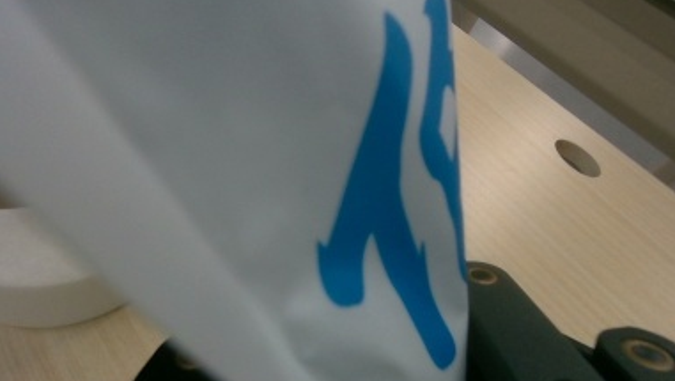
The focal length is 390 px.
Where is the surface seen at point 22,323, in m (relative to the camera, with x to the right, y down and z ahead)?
(-0.114, 0.048, 0.140)

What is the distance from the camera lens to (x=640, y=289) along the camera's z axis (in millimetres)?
277

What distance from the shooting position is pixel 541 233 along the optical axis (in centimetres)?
28.0

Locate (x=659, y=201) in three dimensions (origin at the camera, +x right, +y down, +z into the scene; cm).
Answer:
(32.0, 1.1, 37.5)

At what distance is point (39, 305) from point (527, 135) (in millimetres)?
379

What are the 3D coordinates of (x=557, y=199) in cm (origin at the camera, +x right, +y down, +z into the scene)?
(18.2, 0.7, 31.5)

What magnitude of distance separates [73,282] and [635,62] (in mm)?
1556

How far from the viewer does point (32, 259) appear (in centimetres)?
11.8

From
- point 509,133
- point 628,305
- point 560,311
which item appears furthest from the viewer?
point 509,133

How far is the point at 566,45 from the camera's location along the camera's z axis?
127.9 cm

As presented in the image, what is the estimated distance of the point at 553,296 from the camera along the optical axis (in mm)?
243

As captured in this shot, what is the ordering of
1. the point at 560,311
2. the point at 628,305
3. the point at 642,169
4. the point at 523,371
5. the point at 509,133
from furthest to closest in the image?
the point at 642,169
the point at 509,133
the point at 628,305
the point at 560,311
the point at 523,371

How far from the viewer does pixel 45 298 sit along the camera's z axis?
0.132 meters

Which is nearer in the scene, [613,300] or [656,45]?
[613,300]

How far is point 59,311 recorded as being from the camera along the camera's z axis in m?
0.139

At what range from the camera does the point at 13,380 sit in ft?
0.434

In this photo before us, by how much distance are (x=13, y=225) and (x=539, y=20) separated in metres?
1.529

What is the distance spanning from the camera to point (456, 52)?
43.4 cm

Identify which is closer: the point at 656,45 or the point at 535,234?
the point at 535,234

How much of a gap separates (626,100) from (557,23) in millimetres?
345

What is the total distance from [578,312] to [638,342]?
0.216 metres

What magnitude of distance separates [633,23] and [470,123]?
1271 mm

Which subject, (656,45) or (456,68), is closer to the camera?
(456,68)
